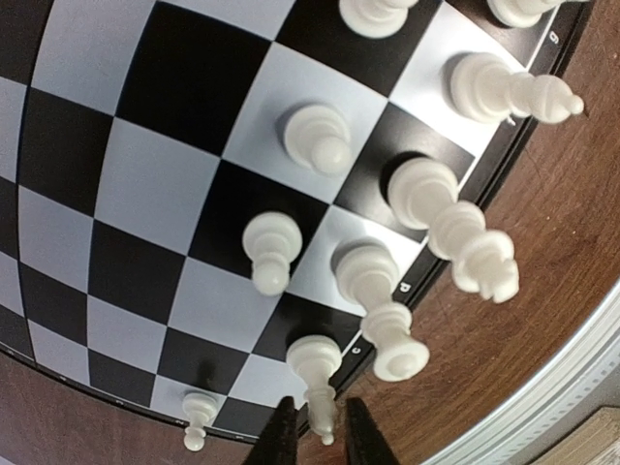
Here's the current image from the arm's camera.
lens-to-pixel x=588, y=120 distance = 97 millimeters
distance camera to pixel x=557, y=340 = 164 millimeters
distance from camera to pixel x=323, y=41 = 67 millimeters
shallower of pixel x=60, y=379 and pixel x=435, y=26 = Pixel x=435, y=26
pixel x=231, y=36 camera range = 64 millimeters
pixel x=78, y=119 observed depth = 67 millimeters
